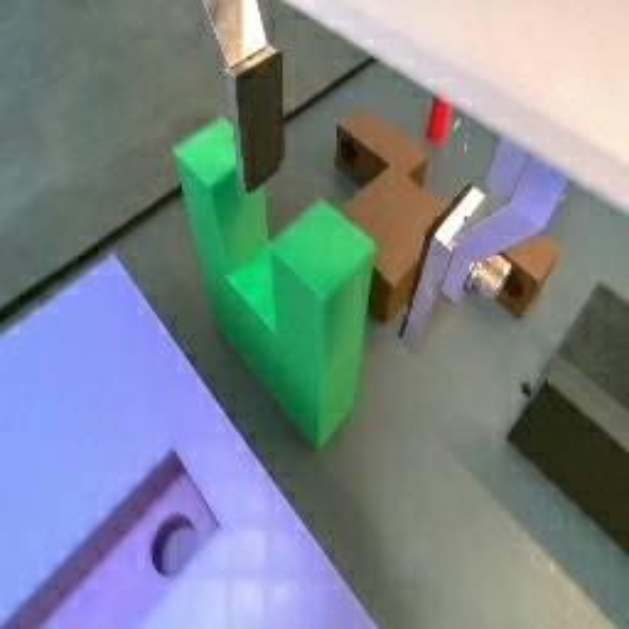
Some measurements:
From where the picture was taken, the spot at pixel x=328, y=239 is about 15.3 centimeters away.
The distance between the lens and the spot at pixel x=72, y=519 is 14.8 centimeters.
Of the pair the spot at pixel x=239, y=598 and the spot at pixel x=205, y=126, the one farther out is the spot at pixel x=205, y=126.
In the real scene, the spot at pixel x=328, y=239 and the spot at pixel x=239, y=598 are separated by 10.4 centimeters, point to point.
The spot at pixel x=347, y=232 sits 15.5 centimeters from the camera.
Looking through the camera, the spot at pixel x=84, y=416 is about 16.8 centimeters away.
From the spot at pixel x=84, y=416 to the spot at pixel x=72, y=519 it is 3.4 centimeters.
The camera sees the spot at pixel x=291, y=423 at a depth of 22.4 centimeters.
